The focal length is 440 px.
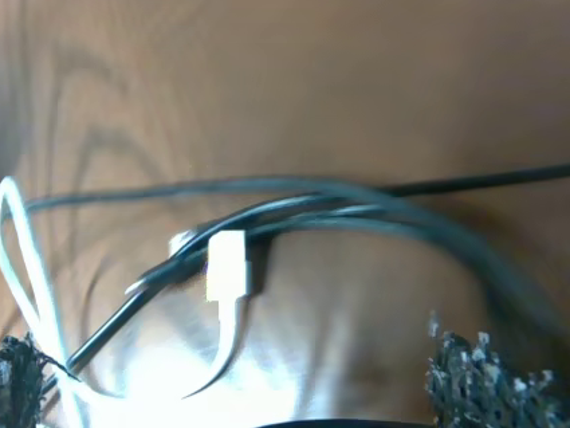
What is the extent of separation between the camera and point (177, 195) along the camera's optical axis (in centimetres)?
21.5

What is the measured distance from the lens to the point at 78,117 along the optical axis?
0.271 meters

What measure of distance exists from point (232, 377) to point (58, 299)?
0.113m

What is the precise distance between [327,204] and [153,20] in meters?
0.188

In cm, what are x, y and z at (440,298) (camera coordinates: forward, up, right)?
(15.6, -2.9, 5.2)

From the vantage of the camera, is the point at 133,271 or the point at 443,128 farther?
the point at 133,271

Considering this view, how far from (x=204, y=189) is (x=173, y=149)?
35 millimetres

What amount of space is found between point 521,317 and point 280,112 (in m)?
0.129

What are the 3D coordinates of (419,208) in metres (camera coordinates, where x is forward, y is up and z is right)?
(0.170, 0.002, 0.049)

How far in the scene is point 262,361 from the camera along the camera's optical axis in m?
0.168

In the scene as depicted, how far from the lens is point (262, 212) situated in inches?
7.55

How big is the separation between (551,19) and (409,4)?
5.6cm

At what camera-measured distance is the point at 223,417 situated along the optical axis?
0.165 m

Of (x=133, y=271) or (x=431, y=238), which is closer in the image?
(x=431, y=238)

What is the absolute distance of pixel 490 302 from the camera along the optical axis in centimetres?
15.0

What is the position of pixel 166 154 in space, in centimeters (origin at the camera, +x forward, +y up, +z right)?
(22.8, 3.2, -6.4)

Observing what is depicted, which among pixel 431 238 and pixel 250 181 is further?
pixel 250 181

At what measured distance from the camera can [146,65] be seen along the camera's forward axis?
0.264 metres

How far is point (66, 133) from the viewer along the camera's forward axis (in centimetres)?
26.9

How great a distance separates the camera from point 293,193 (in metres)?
0.191

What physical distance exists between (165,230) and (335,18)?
0.441ft

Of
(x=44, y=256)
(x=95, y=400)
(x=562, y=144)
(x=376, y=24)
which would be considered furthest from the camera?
(x=44, y=256)

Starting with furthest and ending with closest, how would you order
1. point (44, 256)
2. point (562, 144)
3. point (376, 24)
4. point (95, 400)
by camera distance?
point (44, 256), point (376, 24), point (95, 400), point (562, 144)
